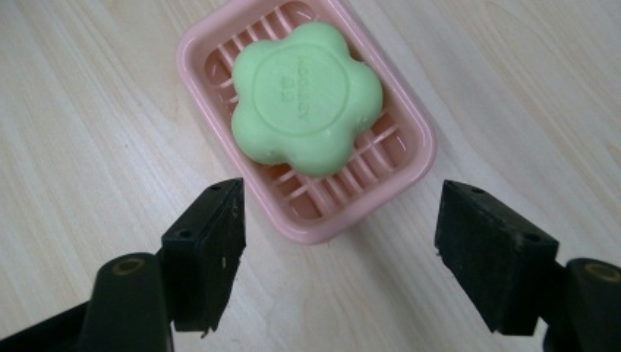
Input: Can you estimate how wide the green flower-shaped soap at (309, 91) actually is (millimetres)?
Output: 61 mm
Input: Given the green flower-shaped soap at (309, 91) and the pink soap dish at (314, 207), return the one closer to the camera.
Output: the green flower-shaped soap
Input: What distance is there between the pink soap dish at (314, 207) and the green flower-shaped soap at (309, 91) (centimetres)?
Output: 5.5 cm
